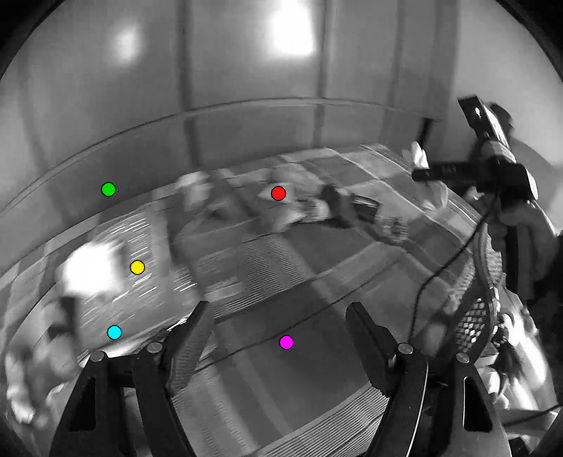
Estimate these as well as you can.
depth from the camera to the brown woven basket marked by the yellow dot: 162 mm
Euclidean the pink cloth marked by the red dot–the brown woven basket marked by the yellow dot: 247 mm
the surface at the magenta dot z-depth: 225 mm
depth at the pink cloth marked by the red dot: 348 mm
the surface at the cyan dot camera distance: 124 mm
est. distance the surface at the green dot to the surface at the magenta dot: 510 mm
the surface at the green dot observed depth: 387 mm
